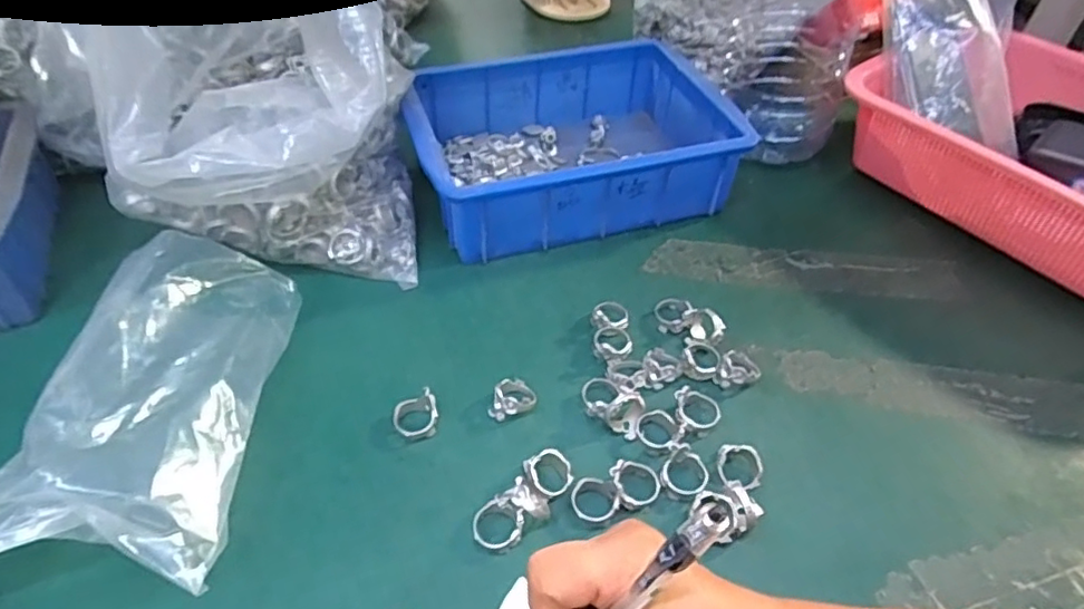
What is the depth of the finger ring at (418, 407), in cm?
37.7
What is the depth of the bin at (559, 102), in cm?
53.0
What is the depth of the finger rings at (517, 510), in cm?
33.5
